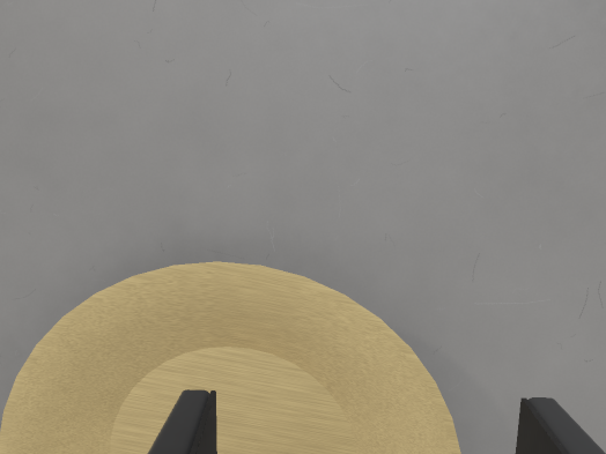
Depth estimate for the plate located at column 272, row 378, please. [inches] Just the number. 9.4
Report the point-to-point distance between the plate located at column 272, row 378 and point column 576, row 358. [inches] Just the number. 4.9
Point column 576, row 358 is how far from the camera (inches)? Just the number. 9.3
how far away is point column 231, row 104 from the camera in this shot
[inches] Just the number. 8.6
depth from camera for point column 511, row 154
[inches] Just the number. 8.7
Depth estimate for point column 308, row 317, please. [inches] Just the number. 8.7
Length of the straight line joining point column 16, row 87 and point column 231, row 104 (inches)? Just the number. 3.3
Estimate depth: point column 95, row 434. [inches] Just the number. 9.6
